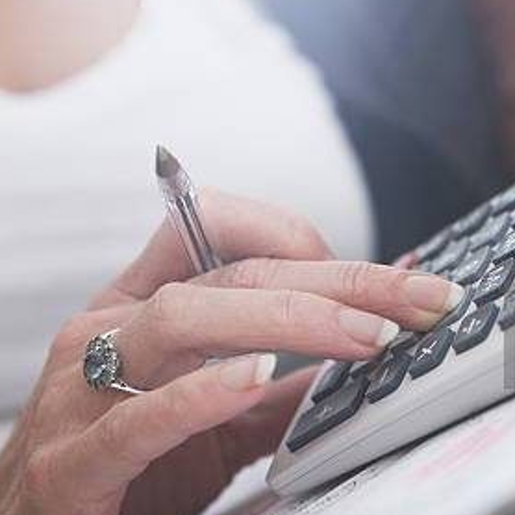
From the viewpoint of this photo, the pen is four hundred sixty millimetres away.
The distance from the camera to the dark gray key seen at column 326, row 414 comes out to four hundred twenty-six millimetres.
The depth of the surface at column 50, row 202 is six hundred forty-nine millimetres.
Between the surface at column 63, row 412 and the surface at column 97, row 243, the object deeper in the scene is the surface at column 97, row 243.
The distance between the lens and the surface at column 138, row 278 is five hundred four millimetres.
